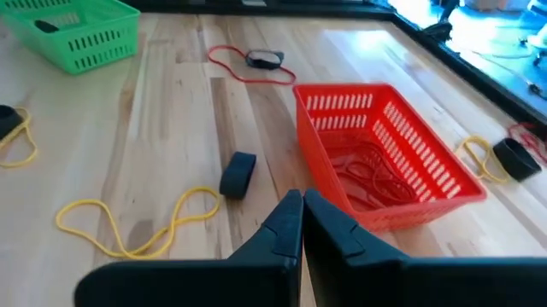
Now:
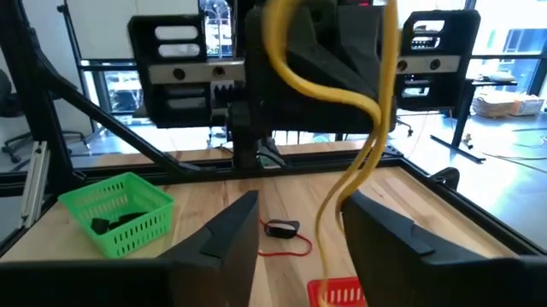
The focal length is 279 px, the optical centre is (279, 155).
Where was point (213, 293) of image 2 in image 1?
on the gripper
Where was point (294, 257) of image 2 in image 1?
[277, 85]
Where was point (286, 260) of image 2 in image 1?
[269, 87]
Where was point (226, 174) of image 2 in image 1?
[199, 5]
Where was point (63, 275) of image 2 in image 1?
on the gripper
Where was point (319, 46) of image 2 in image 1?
moved
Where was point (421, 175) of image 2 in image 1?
[413, 29]
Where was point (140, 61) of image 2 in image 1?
moved
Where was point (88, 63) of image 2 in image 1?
out of view
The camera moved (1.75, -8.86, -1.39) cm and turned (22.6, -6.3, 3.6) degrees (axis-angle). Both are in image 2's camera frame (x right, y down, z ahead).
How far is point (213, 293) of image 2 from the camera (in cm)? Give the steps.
Same point in image 1: it moves with the camera, so can't triangulate
Depth ≈ 5.0 cm
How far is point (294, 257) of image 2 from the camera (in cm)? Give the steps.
Same point in image 1: (277, 85)
Lens distortion: small
Corrected for the turn = (277, 85) rotated by (-22.6, 6.3, -3.6) degrees = (307, 196)
Shift in y = 196 − 257 = -61 px
Pixels from centre = 196 − 155 = 41 px
Depth = (focal length × move down − pixels from centre × move ahead) ÷ shift = (279 × (-8.86) − 41 × (-1.39)) ÷ (-61) = (-2471.94 − (-56.99)) ÷ (-61) = -2414.95 ÷ (-61) = 39.6 cm
